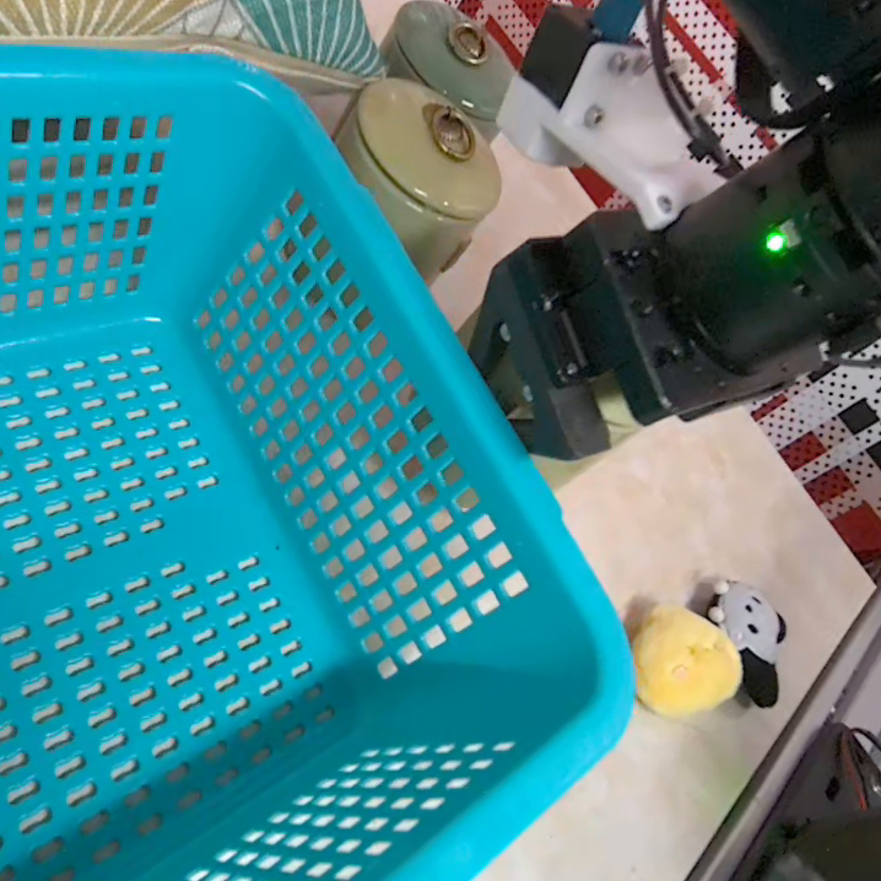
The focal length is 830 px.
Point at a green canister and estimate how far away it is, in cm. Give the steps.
Position in the image: (416, 155)
Edges: (372, 84), (471, 235)
Apparent span = sqrt((471 - 372)**2 + (235 - 84)**2) = 181 px
Physical span ~ 8.0 cm
Depth = focal length * physical span / apparent span = 830 * 8.0 / 181 = 36.7 cm
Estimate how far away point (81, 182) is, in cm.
29.2
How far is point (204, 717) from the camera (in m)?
0.295
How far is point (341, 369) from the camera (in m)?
0.312
